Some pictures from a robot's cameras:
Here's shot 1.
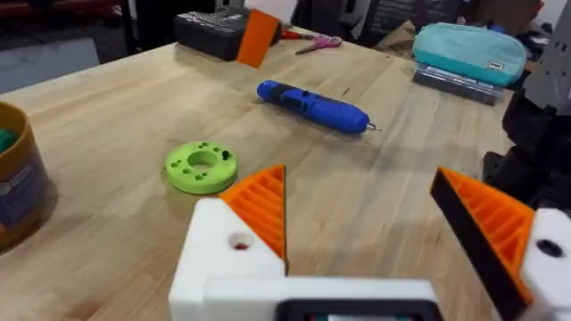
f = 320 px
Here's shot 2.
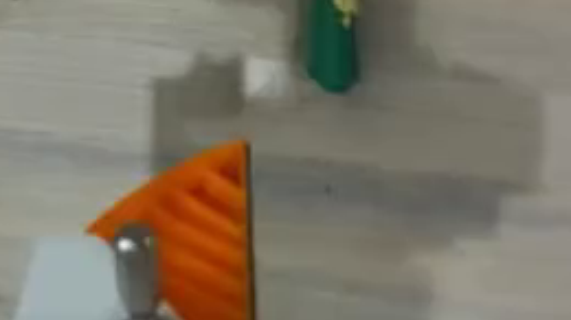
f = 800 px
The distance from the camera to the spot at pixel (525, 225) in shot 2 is 40.5 centimeters.
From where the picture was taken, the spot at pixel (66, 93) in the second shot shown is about 38.0 centimeters away.
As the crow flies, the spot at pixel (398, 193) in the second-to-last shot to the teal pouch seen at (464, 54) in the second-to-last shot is 49.1 centimeters.
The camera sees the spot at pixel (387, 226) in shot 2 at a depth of 40.1 centimeters.
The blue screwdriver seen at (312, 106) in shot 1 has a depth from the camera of 54.0 centimeters.
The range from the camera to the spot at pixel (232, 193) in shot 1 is 16.4 centimeters.
